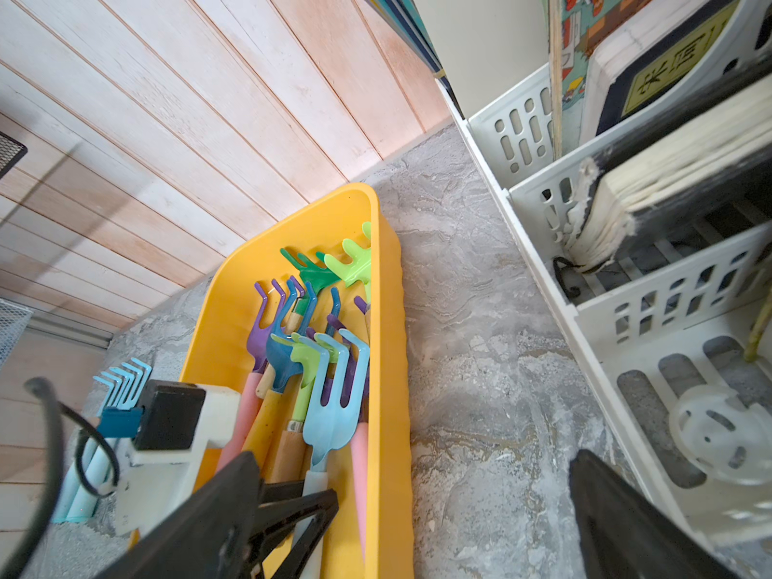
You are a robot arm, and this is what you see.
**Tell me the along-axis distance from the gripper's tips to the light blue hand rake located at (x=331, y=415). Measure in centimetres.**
13.1

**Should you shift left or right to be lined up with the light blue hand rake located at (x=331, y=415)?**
left

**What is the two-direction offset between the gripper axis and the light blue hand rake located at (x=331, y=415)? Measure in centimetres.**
7.3 to the left, 12.0 down

